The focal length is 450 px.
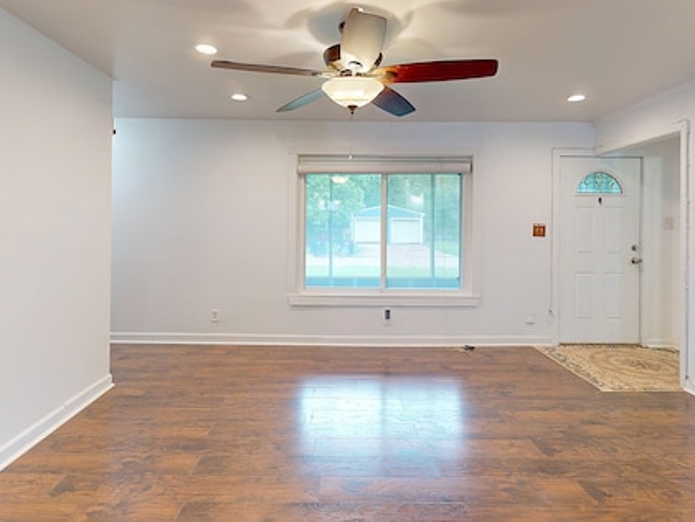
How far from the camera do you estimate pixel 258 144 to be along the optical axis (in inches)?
188

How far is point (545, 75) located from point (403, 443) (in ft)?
8.84

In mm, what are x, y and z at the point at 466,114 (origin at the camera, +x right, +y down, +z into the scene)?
(1174, -1425, 4265)

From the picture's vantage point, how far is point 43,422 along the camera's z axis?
286 cm

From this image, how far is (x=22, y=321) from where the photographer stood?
2711mm

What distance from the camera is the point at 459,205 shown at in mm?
4861

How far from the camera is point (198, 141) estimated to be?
481 centimetres

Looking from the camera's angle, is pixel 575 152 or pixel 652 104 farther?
pixel 575 152

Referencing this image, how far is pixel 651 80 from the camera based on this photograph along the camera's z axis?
3151 millimetres

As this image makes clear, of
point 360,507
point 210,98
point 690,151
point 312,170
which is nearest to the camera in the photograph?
point 360,507

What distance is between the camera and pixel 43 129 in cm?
286

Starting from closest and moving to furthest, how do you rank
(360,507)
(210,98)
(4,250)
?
(360,507) < (4,250) < (210,98)

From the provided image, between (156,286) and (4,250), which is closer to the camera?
(4,250)

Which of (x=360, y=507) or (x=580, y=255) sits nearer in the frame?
(x=360, y=507)

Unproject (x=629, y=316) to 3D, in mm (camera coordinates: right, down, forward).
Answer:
(3073, 599, 4586)

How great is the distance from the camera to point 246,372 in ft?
12.9

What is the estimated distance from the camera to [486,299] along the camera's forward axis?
15.3ft

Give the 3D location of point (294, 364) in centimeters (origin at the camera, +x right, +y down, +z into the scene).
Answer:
(-46, 94, 417)

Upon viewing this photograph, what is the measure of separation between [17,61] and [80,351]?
1.81m

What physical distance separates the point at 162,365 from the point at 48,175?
1.93m

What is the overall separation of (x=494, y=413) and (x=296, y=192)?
297 cm

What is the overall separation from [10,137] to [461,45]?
2559 millimetres

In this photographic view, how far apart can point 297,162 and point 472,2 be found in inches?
113
